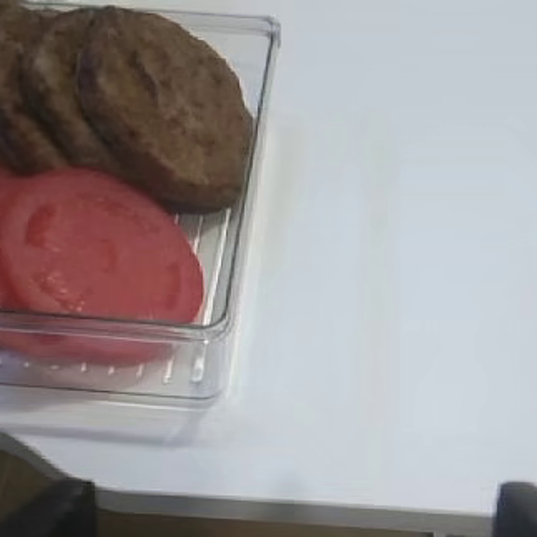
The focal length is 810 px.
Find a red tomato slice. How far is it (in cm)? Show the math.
Pixel: (88, 248)
Edge pixels: (0, 235), (193, 252)
Size in the image = √((193 − 0)² + (252 − 235)²) = 194 px
True size ≈ 7.8 cm
Depth = focal length × true size / size in the image = 810 × 7.8 / 194 = 32.6 cm
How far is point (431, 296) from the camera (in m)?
0.35
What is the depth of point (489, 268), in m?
0.36
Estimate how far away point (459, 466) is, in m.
0.30
